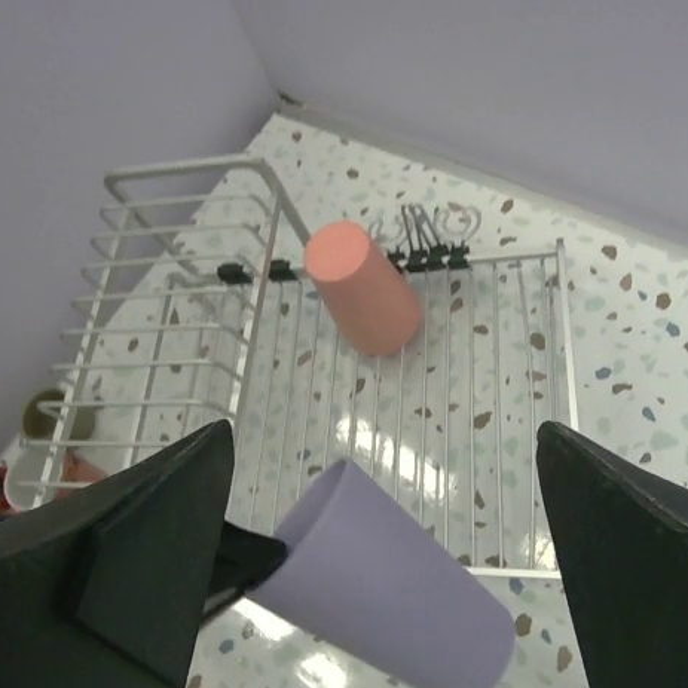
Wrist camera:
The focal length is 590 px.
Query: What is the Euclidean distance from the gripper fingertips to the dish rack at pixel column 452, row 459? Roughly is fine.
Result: about 44 centimeters
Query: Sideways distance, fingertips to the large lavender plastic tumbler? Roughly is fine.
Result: 1 centimeter to the left
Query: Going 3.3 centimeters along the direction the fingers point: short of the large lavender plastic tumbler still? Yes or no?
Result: no
